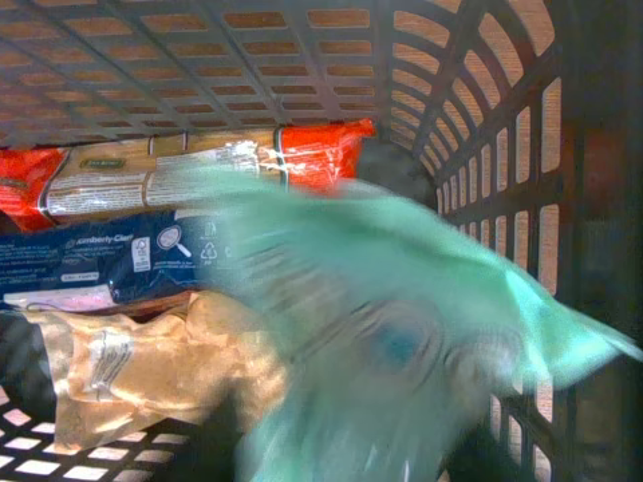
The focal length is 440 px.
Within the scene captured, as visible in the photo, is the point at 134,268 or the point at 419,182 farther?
the point at 419,182

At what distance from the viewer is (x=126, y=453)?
11.76 inches

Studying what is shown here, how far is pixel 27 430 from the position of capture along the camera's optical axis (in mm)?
340

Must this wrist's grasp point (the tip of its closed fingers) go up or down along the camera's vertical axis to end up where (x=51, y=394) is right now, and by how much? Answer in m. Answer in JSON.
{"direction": "down", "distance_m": 0.092}

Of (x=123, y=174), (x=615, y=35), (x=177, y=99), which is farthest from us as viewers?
(x=123, y=174)

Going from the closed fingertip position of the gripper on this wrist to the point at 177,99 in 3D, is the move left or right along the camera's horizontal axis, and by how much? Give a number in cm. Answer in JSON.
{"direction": "left", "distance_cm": 9.2}

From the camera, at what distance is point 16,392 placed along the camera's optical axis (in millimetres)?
370

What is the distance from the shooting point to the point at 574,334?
0.314 feet

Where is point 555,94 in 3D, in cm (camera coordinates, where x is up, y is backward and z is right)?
(4.1, -11.7, 6.5)

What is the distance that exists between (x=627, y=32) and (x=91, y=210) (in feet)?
1.06

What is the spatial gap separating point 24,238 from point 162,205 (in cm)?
10.0

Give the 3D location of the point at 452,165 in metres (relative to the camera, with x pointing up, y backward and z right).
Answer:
(0.044, -0.246, 0.075)

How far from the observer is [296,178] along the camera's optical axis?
294 millimetres

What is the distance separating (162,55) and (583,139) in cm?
19.2

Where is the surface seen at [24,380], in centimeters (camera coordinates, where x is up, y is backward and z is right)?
(-11.7, -37.5, -24.8)

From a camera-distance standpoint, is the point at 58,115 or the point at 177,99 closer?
the point at 177,99

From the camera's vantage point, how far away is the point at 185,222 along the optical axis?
0.29 metres

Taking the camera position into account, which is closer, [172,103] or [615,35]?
[615,35]

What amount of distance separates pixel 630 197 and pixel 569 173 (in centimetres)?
2.7

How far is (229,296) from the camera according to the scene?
0.28m

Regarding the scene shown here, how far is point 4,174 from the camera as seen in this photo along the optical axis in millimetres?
332

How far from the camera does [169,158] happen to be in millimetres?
322

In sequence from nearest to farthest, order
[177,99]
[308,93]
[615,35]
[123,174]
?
1. [615,35]
2. [308,93]
3. [177,99]
4. [123,174]

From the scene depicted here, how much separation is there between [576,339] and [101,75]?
257mm

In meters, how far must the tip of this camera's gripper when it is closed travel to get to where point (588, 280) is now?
0.06

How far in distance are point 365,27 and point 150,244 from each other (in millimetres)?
192

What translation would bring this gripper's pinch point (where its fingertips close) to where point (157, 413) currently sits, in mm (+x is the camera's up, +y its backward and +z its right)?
(-82, -204, -115)
